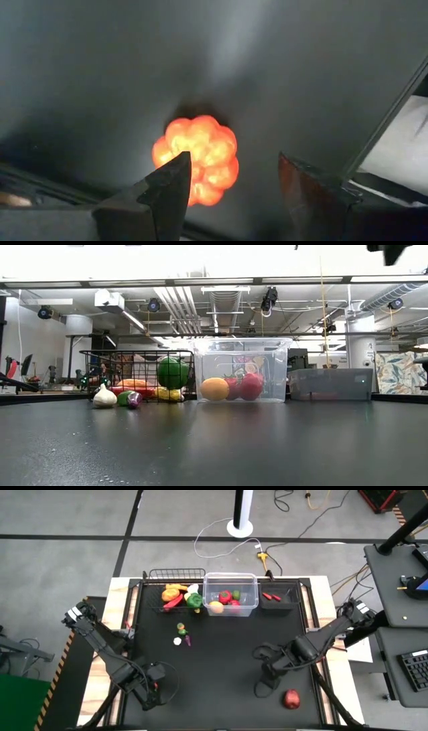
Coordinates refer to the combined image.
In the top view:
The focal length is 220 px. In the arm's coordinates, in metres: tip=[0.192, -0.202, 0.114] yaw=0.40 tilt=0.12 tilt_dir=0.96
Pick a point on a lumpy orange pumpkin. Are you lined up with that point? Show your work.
Lumpy orange pumpkin: pixel (199, 159)
Spot straight below the gripper: (214, 108)
Gap right in the picture ≈ -0.018 m
Gap up in the picture ≈ -0.029 m
Picture right, in the arm's axes = (cos(yaw), sin(yaw)) = (cos(0.40), sin(0.40)) = (0.921, 0.389)
Picture up, in the arm's axes = (-sin(yaw), cos(yaw)) = (-0.389, 0.921)
Move = gap right × picture right + gap up × picture up = -0.018 × (0.921, 0.389) + (-0.029) × (-0.389, 0.921) = (-0.005, -0.034) m
Goal = tip + move = (0.192, -0.202) + (-0.005, -0.034) = (0.187, -0.236) m
Distance to move = √((-0.005)² + (-0.034)²) = 0.034 m
Lined up (within 0.02 m)? 0.034 ≥ 0.02, so no
